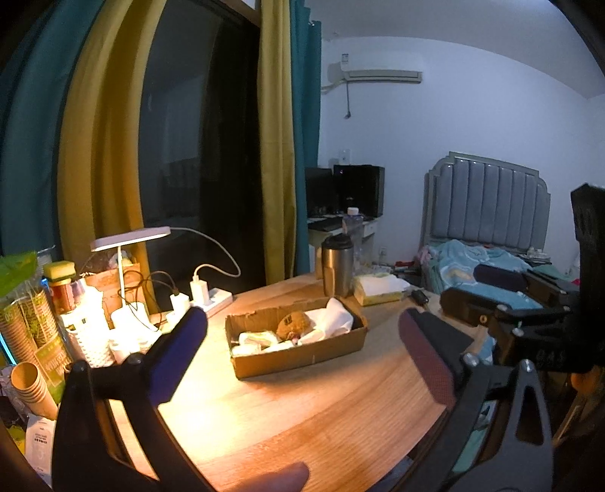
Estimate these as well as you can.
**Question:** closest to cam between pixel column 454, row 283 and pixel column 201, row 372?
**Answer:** pixel column 201, row 372

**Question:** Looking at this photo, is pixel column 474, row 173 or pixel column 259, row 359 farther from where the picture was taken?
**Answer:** pixel column 474, row 173

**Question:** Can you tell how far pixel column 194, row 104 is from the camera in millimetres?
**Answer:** 911

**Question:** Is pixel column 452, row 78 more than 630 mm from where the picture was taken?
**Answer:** Yes.

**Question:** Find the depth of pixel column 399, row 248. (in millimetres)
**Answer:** 2187

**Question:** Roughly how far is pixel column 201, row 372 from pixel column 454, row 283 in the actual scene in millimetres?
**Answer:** 1331

